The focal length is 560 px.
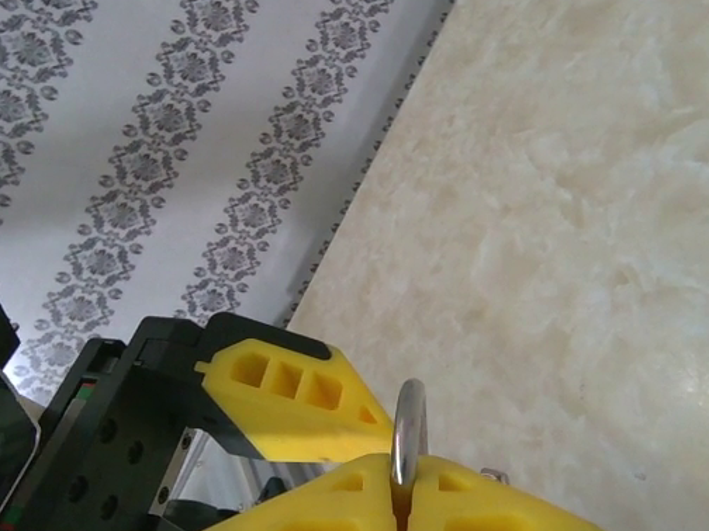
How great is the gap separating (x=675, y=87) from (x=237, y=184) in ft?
1.56

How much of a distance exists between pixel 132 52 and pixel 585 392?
538mm

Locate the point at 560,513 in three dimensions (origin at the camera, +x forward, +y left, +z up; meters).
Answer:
(0.069, -0.027, -0.032)

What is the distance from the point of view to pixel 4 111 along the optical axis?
55.8 centimetres

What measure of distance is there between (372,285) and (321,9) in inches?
13.11

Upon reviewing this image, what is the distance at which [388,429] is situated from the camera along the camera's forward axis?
0.528 ft

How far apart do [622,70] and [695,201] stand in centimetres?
12.5

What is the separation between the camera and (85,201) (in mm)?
610

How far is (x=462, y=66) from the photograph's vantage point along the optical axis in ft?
1.79

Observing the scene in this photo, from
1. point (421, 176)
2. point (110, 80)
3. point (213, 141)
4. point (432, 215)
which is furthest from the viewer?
point (213, 141)

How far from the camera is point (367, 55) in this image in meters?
0.67

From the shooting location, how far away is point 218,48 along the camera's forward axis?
61.2 centimetres

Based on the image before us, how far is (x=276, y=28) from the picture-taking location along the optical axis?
627 mm

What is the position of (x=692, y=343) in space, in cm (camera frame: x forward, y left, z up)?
(26.5, -17.0, -3.9)

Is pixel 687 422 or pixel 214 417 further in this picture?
pixel 687 422

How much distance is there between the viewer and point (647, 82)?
34.6 centimetres

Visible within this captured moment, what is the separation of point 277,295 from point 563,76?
0.45 meters

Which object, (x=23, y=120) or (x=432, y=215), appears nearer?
(x=432, y=215)

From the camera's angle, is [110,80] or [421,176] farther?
[110,80]

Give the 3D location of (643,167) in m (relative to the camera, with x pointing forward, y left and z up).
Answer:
(0.326, -0.176, 0.060)

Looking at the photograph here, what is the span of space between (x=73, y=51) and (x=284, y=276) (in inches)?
13.12

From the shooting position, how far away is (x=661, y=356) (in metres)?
0.28

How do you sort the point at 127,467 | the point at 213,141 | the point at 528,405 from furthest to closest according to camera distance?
the point at 213,141
the point at 528,405
the point at 127,467
